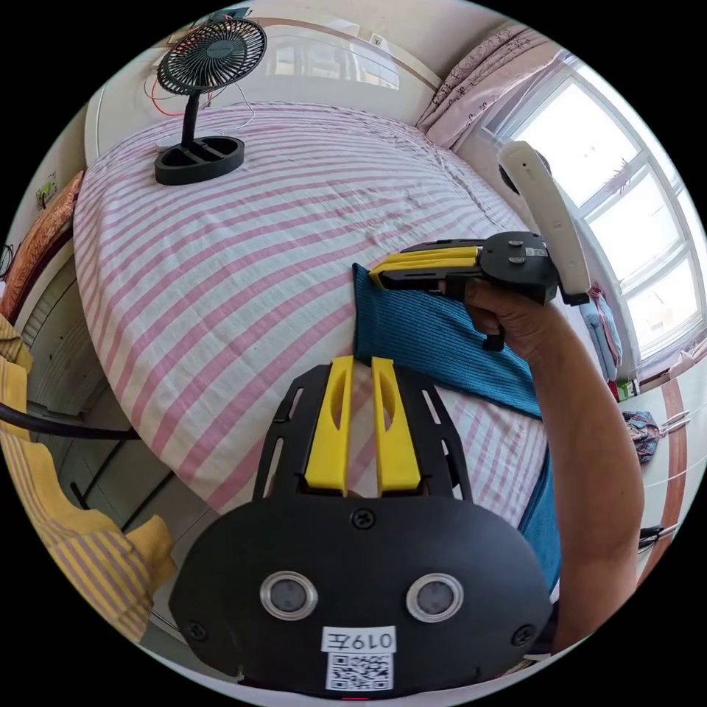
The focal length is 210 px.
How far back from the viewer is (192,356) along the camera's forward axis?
0.582ft

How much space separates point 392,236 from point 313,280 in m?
0.228

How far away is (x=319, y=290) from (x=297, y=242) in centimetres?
9.7

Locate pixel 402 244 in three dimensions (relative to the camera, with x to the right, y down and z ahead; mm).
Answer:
(95, -232, 383)

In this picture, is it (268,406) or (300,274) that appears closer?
(268,406)

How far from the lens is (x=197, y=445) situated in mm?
158

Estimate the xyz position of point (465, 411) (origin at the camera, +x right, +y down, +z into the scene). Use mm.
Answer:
(179, 88, 307)

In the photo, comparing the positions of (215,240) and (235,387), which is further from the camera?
(215,240)

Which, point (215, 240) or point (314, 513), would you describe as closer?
point (314, 513)

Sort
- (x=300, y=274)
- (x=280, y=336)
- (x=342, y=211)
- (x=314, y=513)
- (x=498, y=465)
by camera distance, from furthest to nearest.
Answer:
(x=342, y=211) → (x=498, y=465) → (x=300, y=274) → (x=280, y=336) → (x=314, y=513)

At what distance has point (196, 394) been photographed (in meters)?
0.169

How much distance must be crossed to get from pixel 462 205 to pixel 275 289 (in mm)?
896

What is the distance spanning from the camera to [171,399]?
0.519ft

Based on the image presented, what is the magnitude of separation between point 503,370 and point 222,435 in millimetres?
486

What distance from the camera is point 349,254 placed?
1.050ft

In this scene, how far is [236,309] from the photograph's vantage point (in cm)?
20.9

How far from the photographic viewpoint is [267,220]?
10.70 inches

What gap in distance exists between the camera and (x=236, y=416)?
17.8 centimetres

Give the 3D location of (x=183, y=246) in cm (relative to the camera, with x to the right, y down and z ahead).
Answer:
(-23.7, -15.2, 19.9)

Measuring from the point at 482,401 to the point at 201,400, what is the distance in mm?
417

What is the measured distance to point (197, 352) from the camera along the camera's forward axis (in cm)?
18.0

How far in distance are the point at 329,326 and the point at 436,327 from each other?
183 mm

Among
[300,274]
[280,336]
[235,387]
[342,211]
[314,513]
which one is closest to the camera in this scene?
[314,513]
